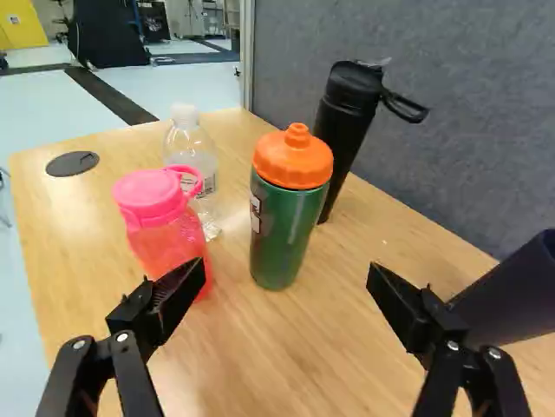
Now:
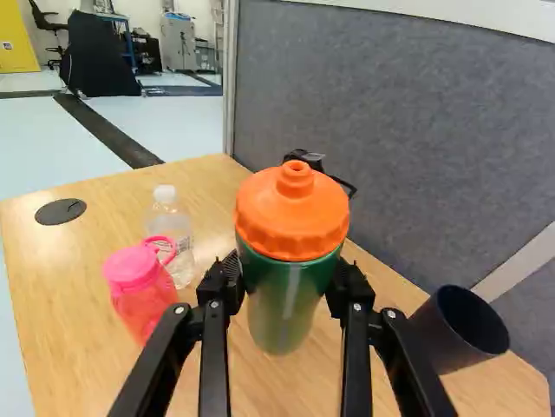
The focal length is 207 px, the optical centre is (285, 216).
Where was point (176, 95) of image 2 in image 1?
[185, 63]
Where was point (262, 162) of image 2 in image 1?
[284, 116]
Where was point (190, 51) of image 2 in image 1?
[197, 14]
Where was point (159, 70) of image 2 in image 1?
[167, 38]
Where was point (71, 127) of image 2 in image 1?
[84, 99]
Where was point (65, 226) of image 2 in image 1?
[78, 177]
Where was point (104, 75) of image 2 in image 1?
[112, 44]
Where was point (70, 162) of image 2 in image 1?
[86, 134]
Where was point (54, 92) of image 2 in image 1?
[64, 65]
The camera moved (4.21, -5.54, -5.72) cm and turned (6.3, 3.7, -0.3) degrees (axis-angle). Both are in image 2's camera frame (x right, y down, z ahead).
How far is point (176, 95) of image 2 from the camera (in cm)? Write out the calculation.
In image 1: (185, 63)
Lens distortion: small
Without the rotation = (185, 63) rotated by (-6.3, -3.7, 0.3) degrees = (177, 91)
Parallax in y = 91 - 95 = -4 px, too small to triangulate
Depth by eye ≈ 388.1 cm
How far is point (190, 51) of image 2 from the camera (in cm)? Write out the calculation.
In image 1: (197, 14)
Lens distortion: small
Without the rotation = (197, 14) rotated by (-6.3, -3.7, 0.3) degrees = (191, 49)
Parallax in y = 49 - 51 = -2 px, too small to triangulate
Depth by eye ≈ 530.9 cm
